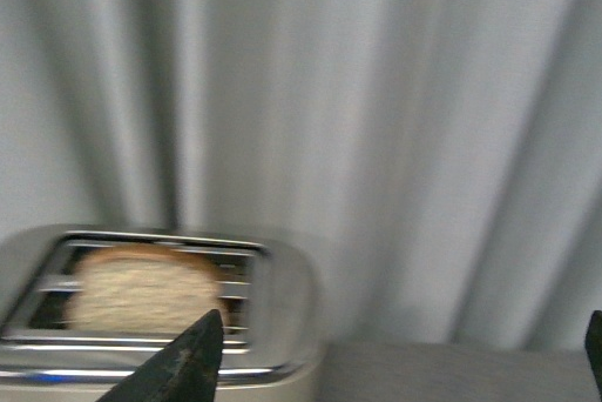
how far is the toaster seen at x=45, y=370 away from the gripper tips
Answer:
That's about 267 mm.
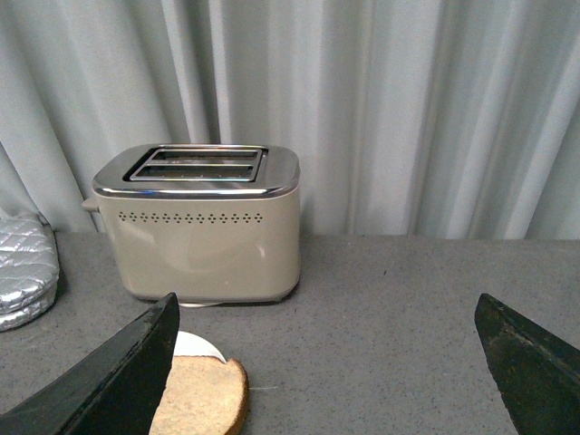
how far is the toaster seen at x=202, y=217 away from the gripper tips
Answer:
That's about 336 mm.
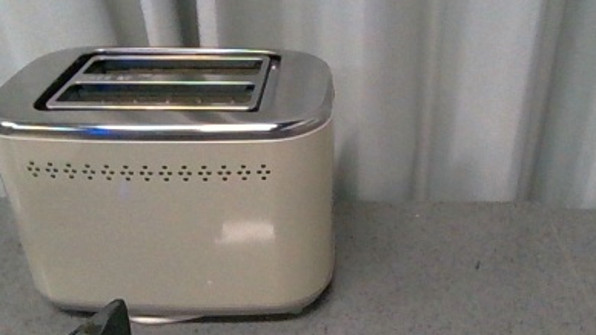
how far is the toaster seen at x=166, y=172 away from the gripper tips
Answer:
That's about 333 mm.
